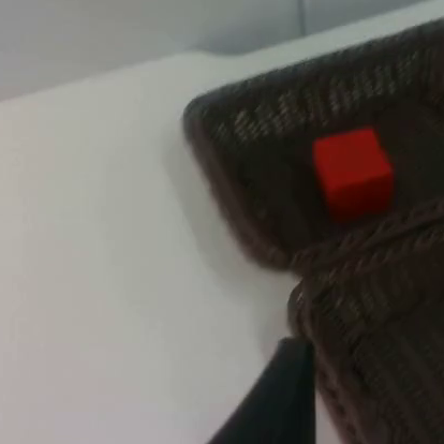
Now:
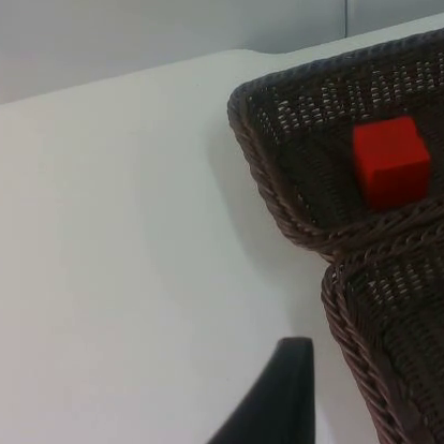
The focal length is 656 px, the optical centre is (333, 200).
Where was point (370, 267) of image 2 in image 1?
[336, 287]
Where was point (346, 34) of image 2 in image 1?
[304, 32]
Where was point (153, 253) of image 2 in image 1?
[112, 276]
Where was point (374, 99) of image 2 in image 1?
[334, 106]
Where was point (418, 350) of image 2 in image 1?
[387, 367]
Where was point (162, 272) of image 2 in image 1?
[121, 296]
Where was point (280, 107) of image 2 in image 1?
[237, 120]
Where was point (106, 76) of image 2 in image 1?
[54, 86]
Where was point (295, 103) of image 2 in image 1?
[253, 114]
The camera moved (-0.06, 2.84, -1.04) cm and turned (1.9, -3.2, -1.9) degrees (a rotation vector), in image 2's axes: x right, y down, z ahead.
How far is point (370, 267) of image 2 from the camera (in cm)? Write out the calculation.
In image 1: (336, 287)
Lens distortion: small
Corrected for the turn = (336, 287) rotated by (-1.9, 3.2, 1.9) degrees = (370, 310)
Parallax in y = 310 - 267 = 43 px
Pixels from centre = 310 - 200 = 110 px
Depth = (focal length · move down - pixels from centre · move ahead) / parallax = (656 · 2.84 - 110 · (-1.04)) / 43 = (1863.04 - (-114.4)) / 43 = 1977.44 / 43 = 46.0 cm
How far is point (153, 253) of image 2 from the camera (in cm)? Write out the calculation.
In image 1: (112, 276)
Lens distortion: small
Corrected for the turn = (112, 276) rotated by (-1.9, 3.2, 1.9) degrees = (149, 290)
Parallax in y = 290 - 253 = 37 px
Pixels from centre = 290 - 200 = 90 px
Depth = (focal length · move down - pixels from centre · move ahead) / parallax = (656 · 2.84 - 90 · (-1.04)) / 37 = (1863.04 - (-93.6)) / 37 = 1956.64 / 37 = 52.9 cm
